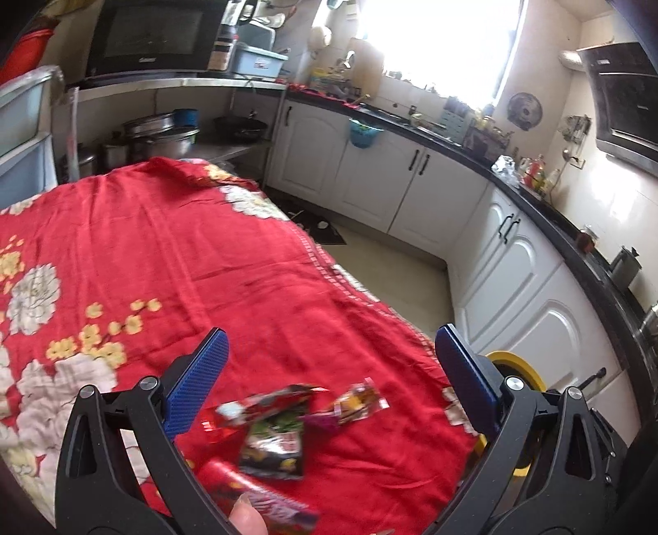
the table at 173,255 z-depth (cm): 28.0
depth of the spot at 261,290 (cm): 28.9
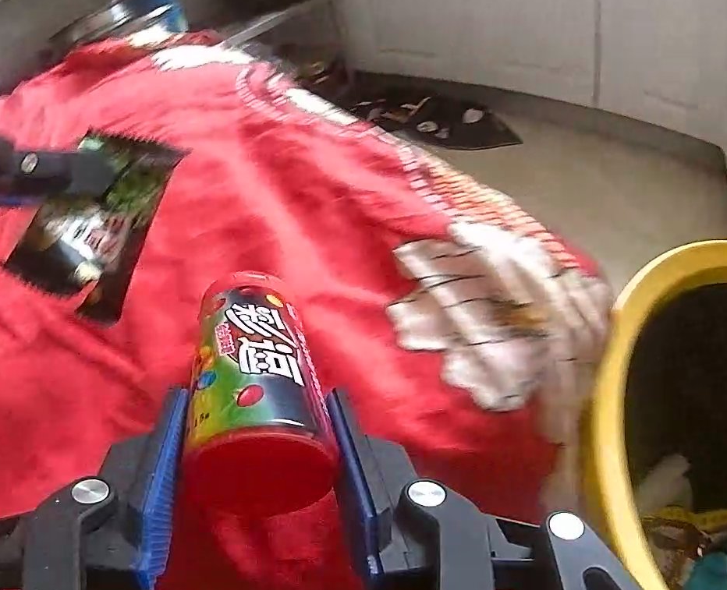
the red candy tube at 262,388 z-depth (cm): 9.9
depth of the wrapper at 94,240 (cm): 15.7
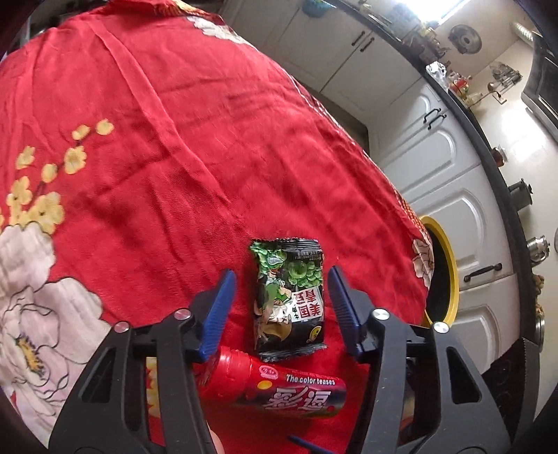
the spot at 306,172 z-depth (cm): 18.4
depth of the red-clothed bench at 174,147 (cm): 13.2
